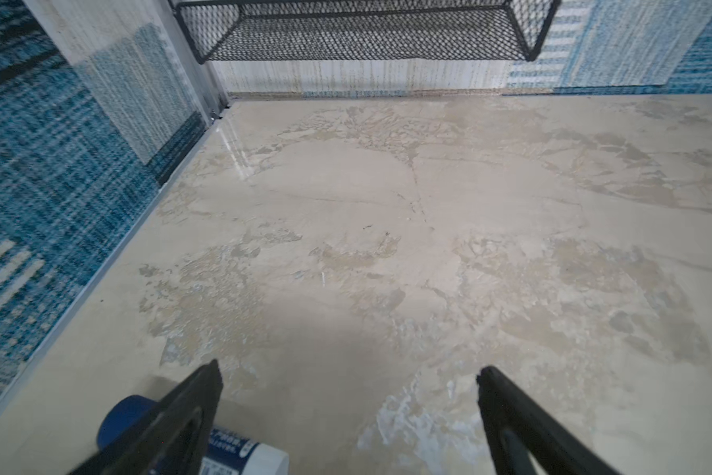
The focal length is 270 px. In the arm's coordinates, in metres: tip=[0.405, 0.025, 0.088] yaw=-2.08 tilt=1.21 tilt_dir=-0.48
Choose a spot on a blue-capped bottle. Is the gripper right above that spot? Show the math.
Blue-capped bottle: at (242, 452)
Spot straight below the gripper: (355, 421)
Gap right in the picture ≈ -0.053 m
Gap up in the picture ≈ -0.012 m
Picture right, in the arm's axes = (cos(yaw), sin(yaw)) = (cos(-2.08), sin(-2.08)) = (-0.487, -0.873)
Picture up, in the arm's axes = (-sin(yaw), cos(yaw)) = (0.873, -0.487)
Move = gap right * picture right + gap up * picture up = -0.053 * (-0.487, -0.873) + (-0.012) * (0.873, -0.487) = (0.015, 0.052) m
Goal = tip + move = (0.405, 0.025) + (0.015, 0.052) = (0.420, 0.077) m
Length of the move = sqrt(0.015^2 + 0.052^2) = 0.054 m
Lined up (within 0.02 m)? 0.054 >= 0.02, so no
